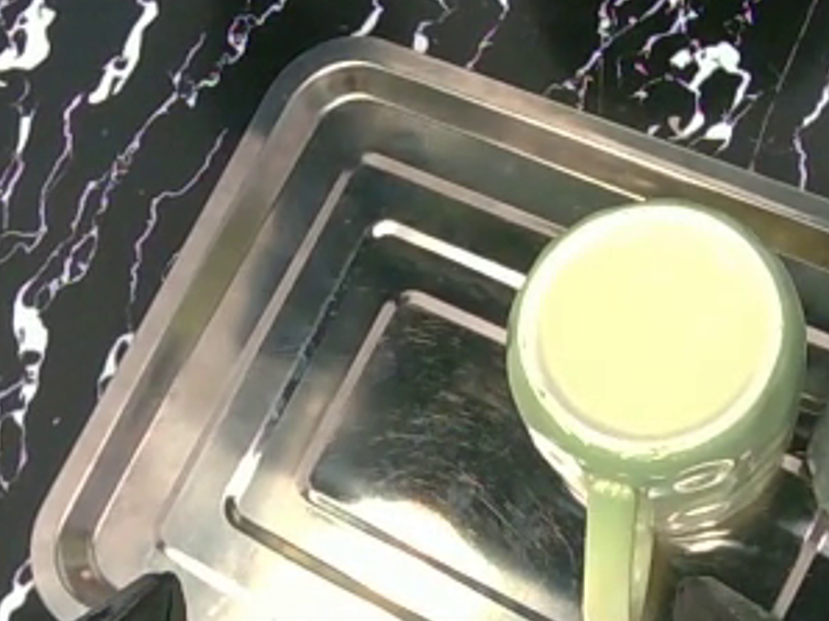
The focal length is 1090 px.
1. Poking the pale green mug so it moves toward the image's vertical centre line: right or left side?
Right.
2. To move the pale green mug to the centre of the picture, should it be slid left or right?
Left.
